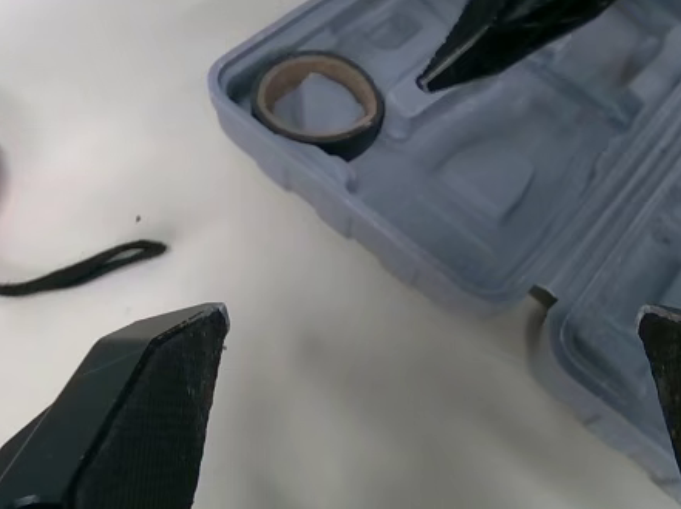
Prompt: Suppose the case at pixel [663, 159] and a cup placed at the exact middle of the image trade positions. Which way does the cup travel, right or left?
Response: right

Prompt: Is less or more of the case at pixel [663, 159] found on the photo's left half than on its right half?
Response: less

